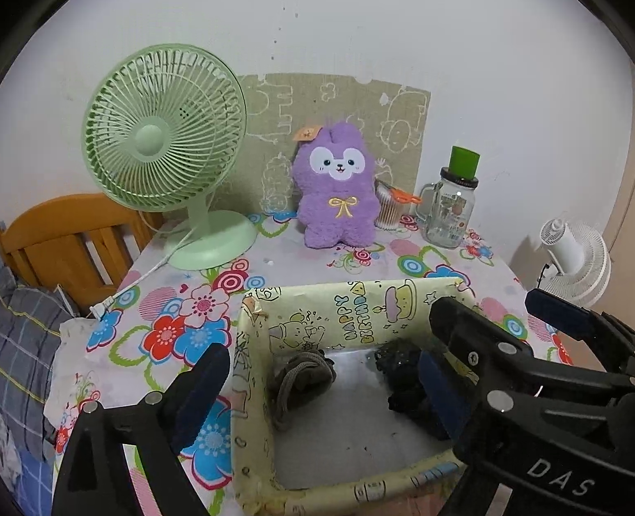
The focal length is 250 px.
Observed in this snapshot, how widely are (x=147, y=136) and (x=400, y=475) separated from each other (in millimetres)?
344

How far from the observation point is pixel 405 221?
50.9 centimetres

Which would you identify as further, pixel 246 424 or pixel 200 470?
pixel 200 470

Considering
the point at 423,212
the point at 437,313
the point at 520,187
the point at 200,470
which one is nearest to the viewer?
the point at 437,313

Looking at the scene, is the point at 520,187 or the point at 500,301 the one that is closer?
the point at 500,301

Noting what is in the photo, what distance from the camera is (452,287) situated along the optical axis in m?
0.210

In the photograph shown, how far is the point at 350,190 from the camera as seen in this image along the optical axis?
382mm

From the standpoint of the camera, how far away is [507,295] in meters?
0.331

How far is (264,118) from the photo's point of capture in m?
0.408

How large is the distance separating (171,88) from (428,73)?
445mm

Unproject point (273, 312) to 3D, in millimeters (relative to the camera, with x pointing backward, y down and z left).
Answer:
(-197, 43, 36)

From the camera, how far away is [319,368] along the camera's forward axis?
0.187 metres

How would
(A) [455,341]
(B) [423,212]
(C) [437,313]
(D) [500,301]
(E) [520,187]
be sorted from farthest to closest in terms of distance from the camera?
(E) [520,187] > (B) [423,212] > (D) [500,301] > (C) [437,313] > (A) [455,341]

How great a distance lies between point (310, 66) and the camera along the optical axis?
0.355m

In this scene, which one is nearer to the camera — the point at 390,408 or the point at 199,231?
the point at 390,408

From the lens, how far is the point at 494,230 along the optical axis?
0.587 metres

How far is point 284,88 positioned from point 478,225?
570mm

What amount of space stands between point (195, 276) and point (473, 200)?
47.9cm

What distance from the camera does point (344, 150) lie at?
1.288 ft

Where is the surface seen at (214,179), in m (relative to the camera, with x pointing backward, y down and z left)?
(-0.289, -0.100, 0.128)

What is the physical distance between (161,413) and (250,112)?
470 millimetres

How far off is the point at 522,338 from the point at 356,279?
0.270m

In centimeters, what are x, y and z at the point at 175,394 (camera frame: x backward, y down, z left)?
(-6.9, 4.7, 5.0)
